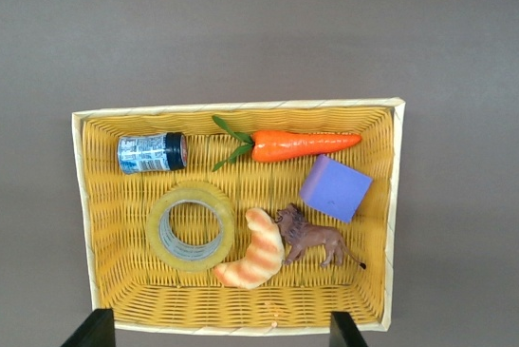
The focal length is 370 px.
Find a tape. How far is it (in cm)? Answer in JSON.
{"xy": [183, 256], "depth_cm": 48.0}
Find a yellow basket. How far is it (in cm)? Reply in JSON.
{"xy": [154, 298], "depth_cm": 51.2}
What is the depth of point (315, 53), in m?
0.47
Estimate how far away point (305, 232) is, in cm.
48.1
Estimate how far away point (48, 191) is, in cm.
51.0
